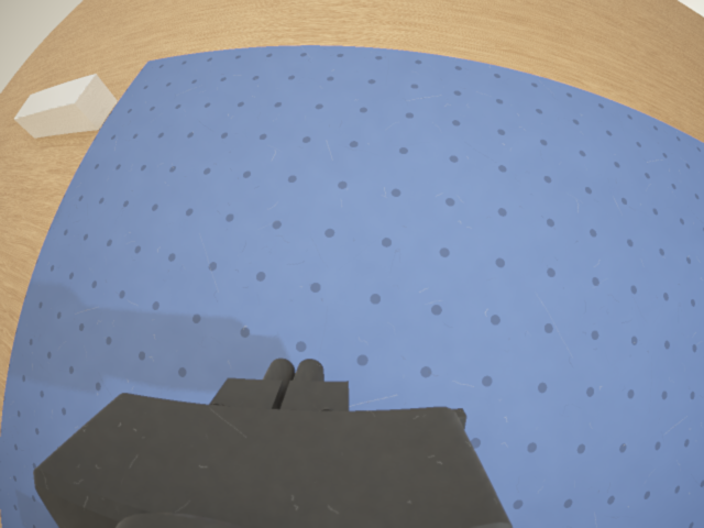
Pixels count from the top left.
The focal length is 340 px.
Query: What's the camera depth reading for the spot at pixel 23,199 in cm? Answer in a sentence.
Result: I'd say 121.1 cm.
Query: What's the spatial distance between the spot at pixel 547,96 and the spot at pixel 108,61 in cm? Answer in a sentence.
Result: It's about 249.9 cm.
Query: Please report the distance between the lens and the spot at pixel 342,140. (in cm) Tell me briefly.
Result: 21.1 cm.
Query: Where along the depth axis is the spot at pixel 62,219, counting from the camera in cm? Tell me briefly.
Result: 21.8 cm.
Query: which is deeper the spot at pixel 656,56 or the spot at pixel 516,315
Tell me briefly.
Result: Looks like the spot at pixel 656,56.
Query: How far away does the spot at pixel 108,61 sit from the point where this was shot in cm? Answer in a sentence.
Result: It's roughly 154.4 cm from the lens.
